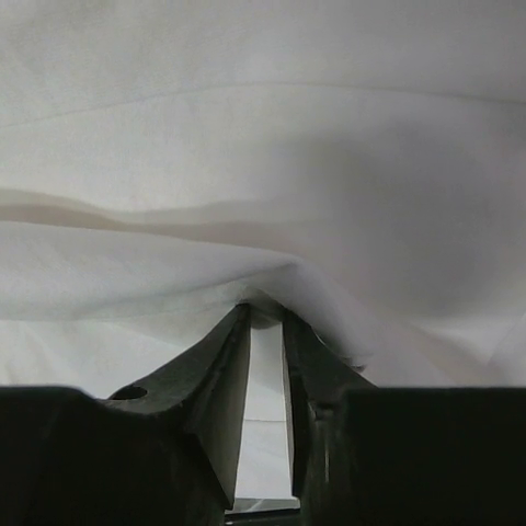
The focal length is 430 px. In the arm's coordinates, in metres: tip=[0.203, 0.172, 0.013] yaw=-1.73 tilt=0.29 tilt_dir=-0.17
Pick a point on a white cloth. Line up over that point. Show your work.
White cloth: at (387, 169)
Going straight down, the gripper lands at: (265, 314)
Error right in the image ≈ 0.036 m
Error up in the image ≈ 0.052 m
Image right, in the arm's axes = (cos(yaw), sin(yaw)) = (cos(-1.73), sin(-1.73)) = (-0.159, -0.987)
Image up, in the arm's axes = (-sin(yaw), cos(yaw)) = (0.987, -0.159)
Move = error right × image right + error up × image up = 0.036 × (-0.159, -0.987) + 0.052 × (0.987, -0.159) = (0.046, -0.044) m
Target = tip + move = (0.203, 0.172) + (0.046, -0.044) = (0.249, 0.128) m
Distance to move = √(0.046² + (-0.044)²) = 0.064 m
Already lined up (within 0.02 m)? 0.064 ≥ 0.02, so no
